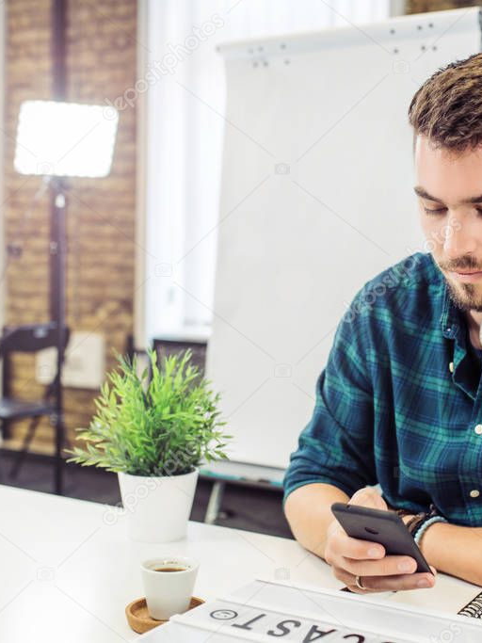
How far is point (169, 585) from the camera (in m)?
0.926
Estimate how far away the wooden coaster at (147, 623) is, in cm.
92.2
